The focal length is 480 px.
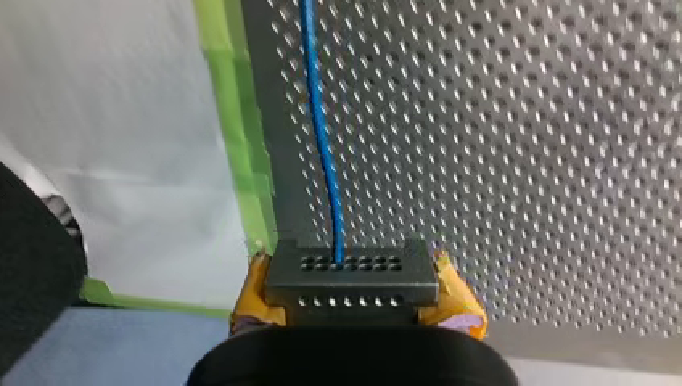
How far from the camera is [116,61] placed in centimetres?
44.8

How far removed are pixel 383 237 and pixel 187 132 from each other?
0.219 m

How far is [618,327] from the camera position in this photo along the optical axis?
1.590 ft

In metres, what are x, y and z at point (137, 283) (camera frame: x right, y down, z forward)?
(-0.278, 0.105, 0.659)

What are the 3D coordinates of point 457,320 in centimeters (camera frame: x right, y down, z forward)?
(2.7, 2.7, 11.4)

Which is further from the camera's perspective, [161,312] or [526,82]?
[161,312]

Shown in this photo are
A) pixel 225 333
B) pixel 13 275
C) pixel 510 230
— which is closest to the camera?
pixel 510 230

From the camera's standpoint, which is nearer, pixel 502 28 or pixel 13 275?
pixel 502 28

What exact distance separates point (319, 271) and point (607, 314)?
45.3 cm

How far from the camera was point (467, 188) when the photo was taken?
16.95 inches

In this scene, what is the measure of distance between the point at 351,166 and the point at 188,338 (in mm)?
414

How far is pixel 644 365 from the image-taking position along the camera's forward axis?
0.510m

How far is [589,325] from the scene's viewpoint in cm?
49.3

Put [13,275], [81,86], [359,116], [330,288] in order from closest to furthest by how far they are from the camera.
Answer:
1. [330,288]
2. [359,116]
3. [81,86]
4. [13,275]

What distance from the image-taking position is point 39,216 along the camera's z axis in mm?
615

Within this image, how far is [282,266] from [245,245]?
0.436 metres

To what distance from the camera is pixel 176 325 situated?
0.696 m

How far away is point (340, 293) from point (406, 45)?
0.293 m

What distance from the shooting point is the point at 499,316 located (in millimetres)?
516

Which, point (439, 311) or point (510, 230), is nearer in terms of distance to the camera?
point (439, 311)

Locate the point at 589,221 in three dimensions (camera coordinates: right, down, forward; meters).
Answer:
(0.211, 0.012, 0.417)

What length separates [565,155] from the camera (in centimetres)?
38.7

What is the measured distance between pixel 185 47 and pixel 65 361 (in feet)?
1.986
